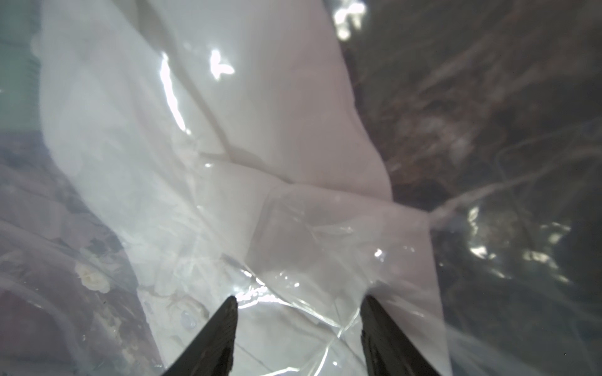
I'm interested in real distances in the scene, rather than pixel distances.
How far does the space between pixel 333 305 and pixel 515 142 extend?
0.316ft

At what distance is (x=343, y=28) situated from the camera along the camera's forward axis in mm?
78

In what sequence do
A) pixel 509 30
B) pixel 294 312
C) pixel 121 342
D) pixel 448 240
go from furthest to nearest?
pixel 121 342 → pixel 294 312 → pixel 448 240 → pixel 509 30

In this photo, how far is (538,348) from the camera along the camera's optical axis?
81mm

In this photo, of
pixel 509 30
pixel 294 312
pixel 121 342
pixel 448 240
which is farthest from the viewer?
pixel 121 342

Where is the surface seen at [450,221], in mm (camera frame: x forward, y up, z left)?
(81, -12, -59)

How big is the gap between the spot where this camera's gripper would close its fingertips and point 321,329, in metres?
0.04

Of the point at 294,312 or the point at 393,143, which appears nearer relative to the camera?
the point at 393,143

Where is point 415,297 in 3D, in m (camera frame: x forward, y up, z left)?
(0.092, -0.044, -0.051)

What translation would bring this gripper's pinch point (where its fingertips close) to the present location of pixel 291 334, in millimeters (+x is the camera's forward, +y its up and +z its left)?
(34, -33, 5)

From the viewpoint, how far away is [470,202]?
7.7 centimetres

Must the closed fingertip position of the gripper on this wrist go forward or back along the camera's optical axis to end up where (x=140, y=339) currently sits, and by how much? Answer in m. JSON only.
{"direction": "forward", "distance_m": 0.150}

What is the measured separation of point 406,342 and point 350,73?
3.55 inches

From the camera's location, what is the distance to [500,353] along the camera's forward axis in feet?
0.29

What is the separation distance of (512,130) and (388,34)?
5.0 cm

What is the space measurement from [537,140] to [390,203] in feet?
0.15

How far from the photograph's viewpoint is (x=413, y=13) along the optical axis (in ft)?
0.23

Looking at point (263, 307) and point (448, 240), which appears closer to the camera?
point (448, 240)

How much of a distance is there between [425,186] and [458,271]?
3.6 cm

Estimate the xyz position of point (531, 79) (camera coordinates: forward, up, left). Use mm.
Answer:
(62, 30, -69)

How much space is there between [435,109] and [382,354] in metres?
0.08

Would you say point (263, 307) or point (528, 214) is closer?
point (528, 214)

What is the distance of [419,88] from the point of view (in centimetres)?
7.4

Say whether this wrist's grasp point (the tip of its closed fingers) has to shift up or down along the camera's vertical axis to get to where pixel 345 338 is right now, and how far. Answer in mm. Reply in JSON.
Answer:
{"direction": "down", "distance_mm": 25}

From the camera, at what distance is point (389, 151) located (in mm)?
84

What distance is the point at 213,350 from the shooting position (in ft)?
0.22

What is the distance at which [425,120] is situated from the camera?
0.08m
